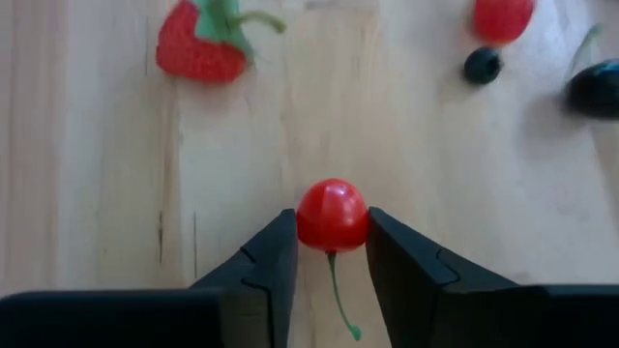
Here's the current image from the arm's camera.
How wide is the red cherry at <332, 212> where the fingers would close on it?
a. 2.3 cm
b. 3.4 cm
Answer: a.
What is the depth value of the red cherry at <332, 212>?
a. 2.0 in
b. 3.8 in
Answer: b.
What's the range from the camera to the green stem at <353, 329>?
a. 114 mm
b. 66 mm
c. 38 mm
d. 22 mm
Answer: a.
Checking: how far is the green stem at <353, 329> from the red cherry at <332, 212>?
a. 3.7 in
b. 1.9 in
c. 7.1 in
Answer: b.
